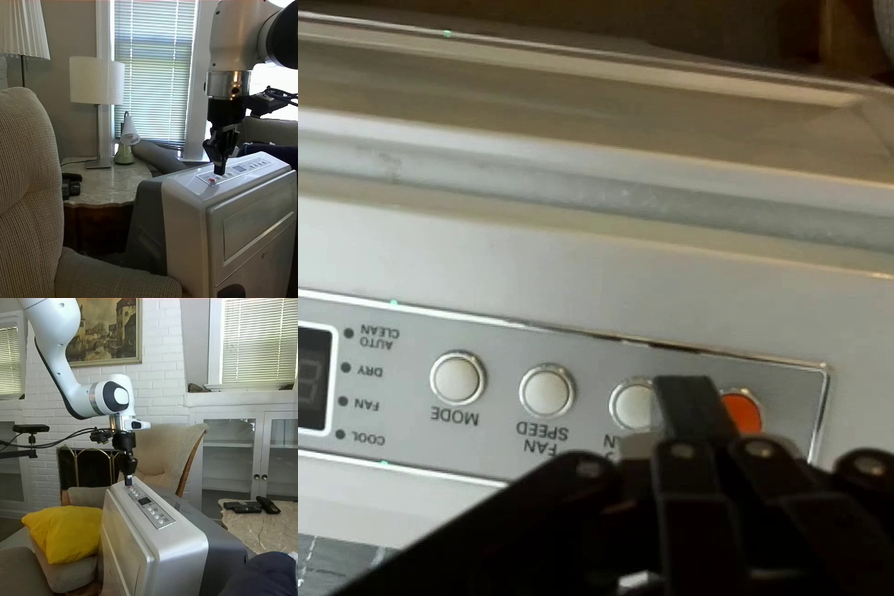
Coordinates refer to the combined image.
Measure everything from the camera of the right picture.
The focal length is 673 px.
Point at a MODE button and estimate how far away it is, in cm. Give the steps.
Location: (458, 379)
Edges: (429, 377), (485, 377)
Size in the image = 485 − 429 = 56 px
True size ≈ 1.6 cm
Distance from the camera = focal length × true size / size in the image = 673 × 1.6 / 56 = 19.2 cm
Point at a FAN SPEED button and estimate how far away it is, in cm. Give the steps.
Location: (548, 391)
Edges: (519, 391), (575, 391)
Size in the image = 575 − 519 = 56 px
True size ≈ 1.6 cm
Distance from the camera = focal length × true size / size in the image = 673 × 1.6 / 56 = 19.2 cm
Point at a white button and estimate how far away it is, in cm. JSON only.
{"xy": [630, 405], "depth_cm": 19.0}
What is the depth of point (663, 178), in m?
0.19
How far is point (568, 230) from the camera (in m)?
0.19
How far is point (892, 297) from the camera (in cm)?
18.2
